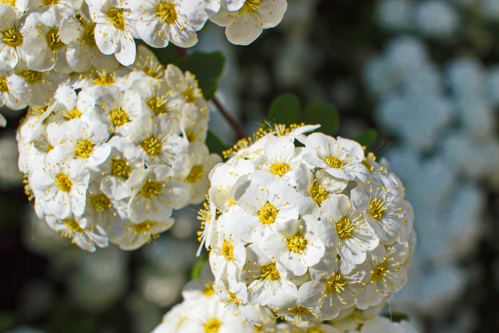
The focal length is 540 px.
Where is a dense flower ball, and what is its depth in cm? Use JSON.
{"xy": [306, 225], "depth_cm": 8.7}
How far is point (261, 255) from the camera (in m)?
0.087
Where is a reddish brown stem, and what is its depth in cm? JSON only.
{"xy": [220, 104], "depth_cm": 12.0}
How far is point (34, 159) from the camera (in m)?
0.097
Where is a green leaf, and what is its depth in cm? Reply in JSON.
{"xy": [204, 70], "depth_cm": 11.3}
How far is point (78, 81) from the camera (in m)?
0.099
